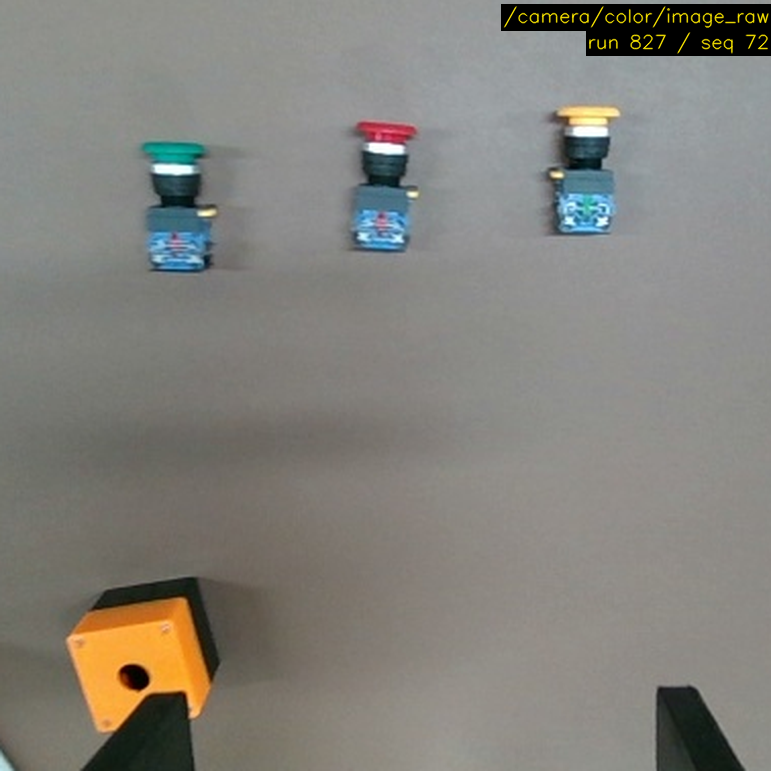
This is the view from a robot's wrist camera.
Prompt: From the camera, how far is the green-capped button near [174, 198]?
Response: about 48.9 centimeters

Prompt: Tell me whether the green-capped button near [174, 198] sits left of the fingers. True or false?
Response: true

